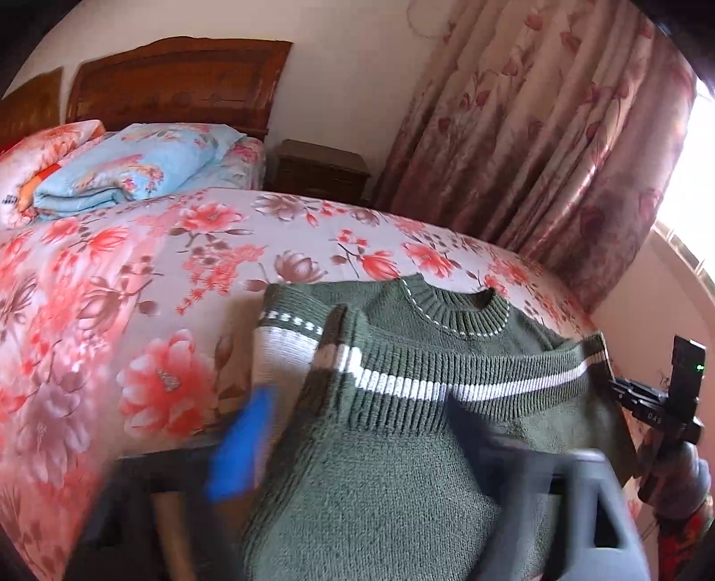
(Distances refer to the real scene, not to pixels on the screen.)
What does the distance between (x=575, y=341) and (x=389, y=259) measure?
0.381 metres

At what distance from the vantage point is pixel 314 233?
320 mm

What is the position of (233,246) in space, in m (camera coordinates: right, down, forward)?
(-0.126, -0.067, 0.261)

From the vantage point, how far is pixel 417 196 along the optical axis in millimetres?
1155

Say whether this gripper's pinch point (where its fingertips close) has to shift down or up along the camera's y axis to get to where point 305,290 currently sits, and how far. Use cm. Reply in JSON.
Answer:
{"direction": "up", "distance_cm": 5.2}

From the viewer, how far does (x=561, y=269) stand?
58.5 centimetres

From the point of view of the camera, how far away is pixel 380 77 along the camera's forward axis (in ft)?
3.714

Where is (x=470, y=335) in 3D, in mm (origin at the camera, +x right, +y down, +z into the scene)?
(119, 25, 267)

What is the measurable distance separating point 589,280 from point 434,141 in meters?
0.912

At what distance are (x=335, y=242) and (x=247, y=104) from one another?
1.382m

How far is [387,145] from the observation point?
4.806 feet

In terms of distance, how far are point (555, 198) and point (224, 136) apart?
125.2cm

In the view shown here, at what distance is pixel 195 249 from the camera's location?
0.240m

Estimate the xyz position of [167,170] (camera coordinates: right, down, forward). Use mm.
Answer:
(-526, -396, 560)

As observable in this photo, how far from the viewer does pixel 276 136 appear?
1.352 meters

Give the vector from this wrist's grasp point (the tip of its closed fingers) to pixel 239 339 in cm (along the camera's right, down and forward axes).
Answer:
(-8.7, -1.3, 6.3)

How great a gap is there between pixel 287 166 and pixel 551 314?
1.266 metres

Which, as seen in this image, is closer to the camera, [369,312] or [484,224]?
[369,312]

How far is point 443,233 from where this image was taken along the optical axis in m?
0.455

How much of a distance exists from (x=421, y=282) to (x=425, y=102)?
1320 mm

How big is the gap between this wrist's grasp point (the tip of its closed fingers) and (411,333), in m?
0.124

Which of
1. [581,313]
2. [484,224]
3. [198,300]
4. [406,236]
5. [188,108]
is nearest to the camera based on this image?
[198,300]

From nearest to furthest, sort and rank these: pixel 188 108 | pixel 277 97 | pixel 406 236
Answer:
1. pixel 406 236
2. pixel 188 108
3. pixel 277 97

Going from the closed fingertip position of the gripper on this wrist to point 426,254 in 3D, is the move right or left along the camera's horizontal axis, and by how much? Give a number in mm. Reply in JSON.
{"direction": "right", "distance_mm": 100}

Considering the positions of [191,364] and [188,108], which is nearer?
[191,364]

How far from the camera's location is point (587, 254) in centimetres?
49.6

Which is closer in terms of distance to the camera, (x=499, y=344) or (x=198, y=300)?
(x=198, y=300)
